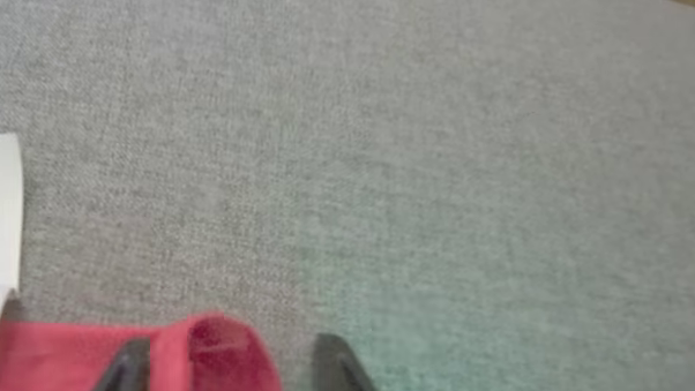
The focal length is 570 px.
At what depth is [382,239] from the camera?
125 millimetres

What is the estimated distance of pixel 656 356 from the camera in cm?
12.9

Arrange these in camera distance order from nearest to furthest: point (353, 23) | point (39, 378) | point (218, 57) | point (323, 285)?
point (39, 378) < point (323, 285) < point (218, 57) < point (353, 23)

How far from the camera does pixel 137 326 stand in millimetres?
95

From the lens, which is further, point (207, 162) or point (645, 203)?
point (645, 203)

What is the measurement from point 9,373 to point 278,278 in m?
0.053

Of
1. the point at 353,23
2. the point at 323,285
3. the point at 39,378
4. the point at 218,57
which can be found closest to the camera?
the point at 39,378

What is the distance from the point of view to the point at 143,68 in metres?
0.136

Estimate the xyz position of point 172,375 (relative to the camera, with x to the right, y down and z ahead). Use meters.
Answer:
(-0.027, 0.028, 0.083)

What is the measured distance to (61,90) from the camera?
0.124 metres

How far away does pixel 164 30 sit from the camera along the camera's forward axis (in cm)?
14.6

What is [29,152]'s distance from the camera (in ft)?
0.364

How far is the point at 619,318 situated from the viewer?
0.432 ft

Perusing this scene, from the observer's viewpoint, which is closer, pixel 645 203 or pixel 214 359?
pixel 214 359

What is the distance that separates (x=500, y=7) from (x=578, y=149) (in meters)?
0.060

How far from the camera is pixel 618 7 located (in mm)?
224

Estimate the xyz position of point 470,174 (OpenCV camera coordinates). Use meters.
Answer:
(0.028, -0.004, 0.145)

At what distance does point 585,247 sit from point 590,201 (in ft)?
0.049

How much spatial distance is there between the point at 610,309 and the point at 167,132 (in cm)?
10.3

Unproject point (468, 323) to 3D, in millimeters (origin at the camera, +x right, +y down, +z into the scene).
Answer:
(24, 26, 119)

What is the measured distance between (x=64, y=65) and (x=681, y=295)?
15.0 cm

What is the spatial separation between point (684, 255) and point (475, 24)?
0.085 m

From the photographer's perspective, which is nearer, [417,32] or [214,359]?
[214,359]
